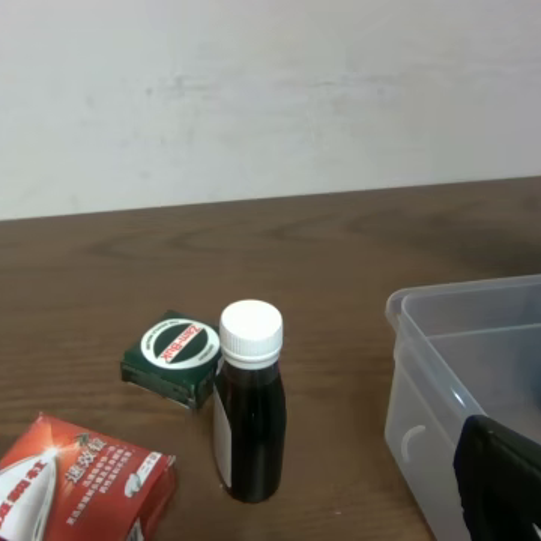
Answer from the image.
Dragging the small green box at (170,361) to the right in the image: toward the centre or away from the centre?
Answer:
toward the centre
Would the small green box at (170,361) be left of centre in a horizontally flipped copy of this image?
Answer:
no
